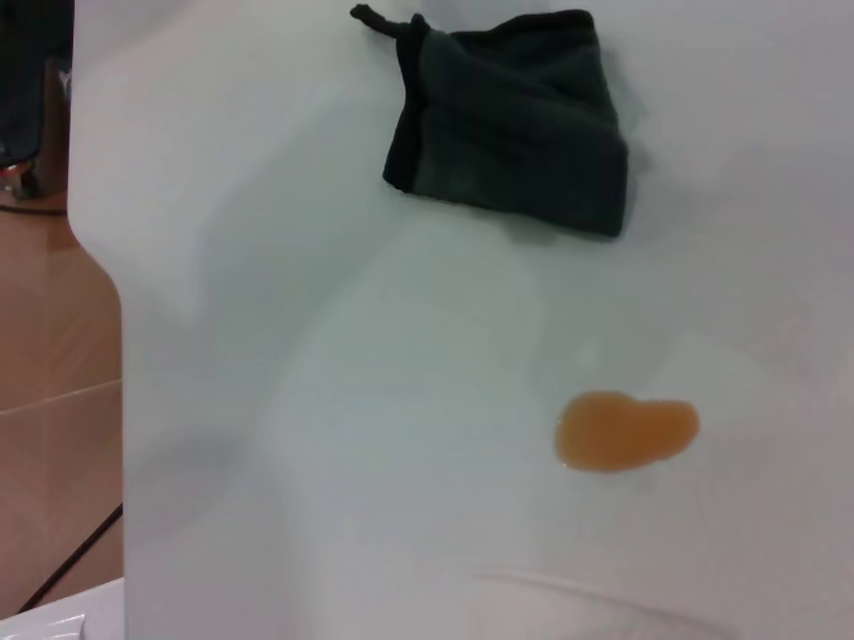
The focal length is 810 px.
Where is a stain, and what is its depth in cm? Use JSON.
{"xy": [627, 430], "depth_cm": 29.2}
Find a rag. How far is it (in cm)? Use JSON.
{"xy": [514, 120], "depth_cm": 33.5}
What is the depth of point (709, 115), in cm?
35.5
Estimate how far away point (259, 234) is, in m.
0.351
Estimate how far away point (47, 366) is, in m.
1.288
